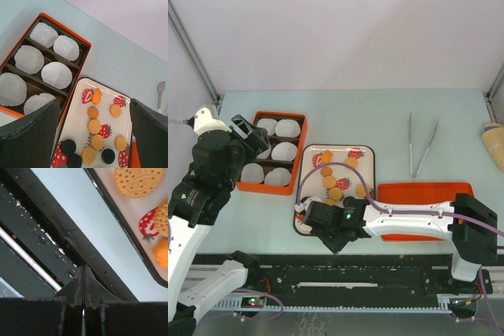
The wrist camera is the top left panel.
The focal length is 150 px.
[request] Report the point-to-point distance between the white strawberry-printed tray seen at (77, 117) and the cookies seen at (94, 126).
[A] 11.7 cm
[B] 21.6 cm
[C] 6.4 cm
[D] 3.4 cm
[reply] C
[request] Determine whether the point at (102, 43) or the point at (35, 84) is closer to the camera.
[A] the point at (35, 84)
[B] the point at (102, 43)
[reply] A
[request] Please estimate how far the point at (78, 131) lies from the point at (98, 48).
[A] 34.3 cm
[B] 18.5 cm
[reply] A
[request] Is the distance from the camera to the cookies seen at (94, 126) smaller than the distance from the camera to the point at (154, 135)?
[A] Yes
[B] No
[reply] B
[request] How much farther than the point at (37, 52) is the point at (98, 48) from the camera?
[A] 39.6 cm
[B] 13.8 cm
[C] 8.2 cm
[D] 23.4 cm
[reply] B
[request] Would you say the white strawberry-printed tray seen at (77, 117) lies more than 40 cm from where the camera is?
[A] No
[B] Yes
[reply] B
